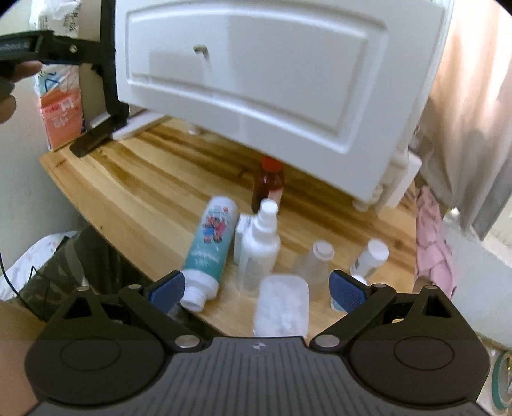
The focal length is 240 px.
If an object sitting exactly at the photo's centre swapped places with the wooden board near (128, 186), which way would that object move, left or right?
left

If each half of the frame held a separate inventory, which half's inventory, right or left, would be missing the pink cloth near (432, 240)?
left

